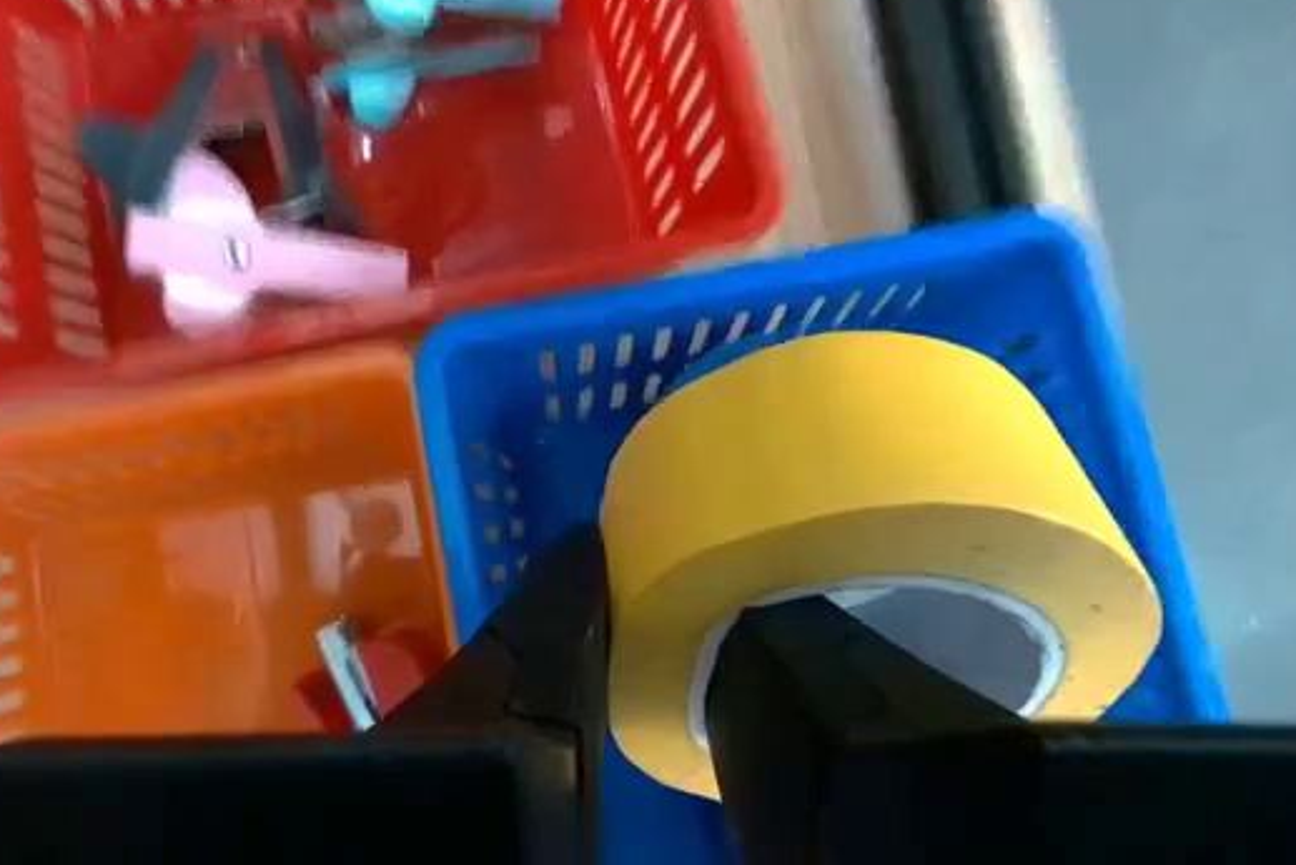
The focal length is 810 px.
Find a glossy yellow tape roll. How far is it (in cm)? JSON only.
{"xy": [856, 472], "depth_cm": 7.3}
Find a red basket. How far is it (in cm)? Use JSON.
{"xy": [567, 171], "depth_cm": 19.3}
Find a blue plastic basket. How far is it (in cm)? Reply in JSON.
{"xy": [545, 374], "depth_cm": 14.3}
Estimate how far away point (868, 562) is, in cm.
7.5
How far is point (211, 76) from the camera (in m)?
0.178
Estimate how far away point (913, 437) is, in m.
0.075
